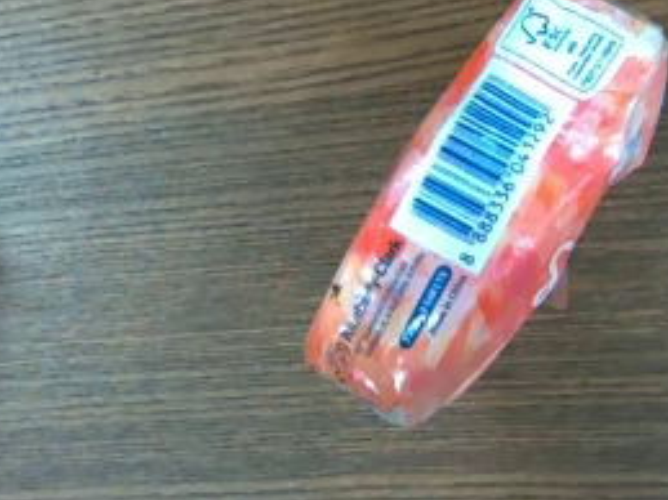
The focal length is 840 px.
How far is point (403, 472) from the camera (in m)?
0.179
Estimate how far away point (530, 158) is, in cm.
12.7
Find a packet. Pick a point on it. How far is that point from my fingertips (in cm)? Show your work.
Where the fingertips would meet: pixel (320, 439), depth ≈ 9.5 cm
Packet: pixel (540, 125), depth ≈ 12.6 cm
Forward = object depth - fingertip depth = 12.6 - 9.5 = 3.1 cm
Right of the fingertips ≈ 3.3 cm
Down from the fingertips ≈ -3.6 cm
Distance = sqrt(forward^2 + right^2 + down^2) = sqrt(3.1^2 + 3.3^2 + (-3.6)^2) = 5.8 cm
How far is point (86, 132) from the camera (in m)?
0.198
